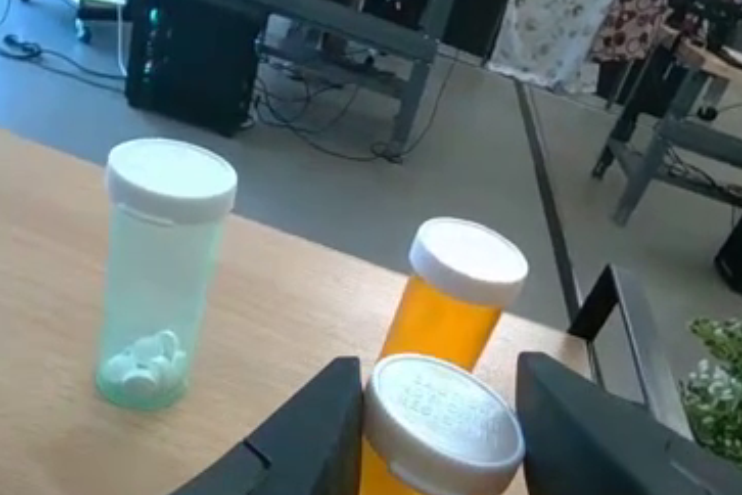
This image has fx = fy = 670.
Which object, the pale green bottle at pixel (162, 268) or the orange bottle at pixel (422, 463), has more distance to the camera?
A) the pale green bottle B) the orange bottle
A
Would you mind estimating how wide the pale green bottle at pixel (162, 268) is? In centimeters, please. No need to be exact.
2 centimeters
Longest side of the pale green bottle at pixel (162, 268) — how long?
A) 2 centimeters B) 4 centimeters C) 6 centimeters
C
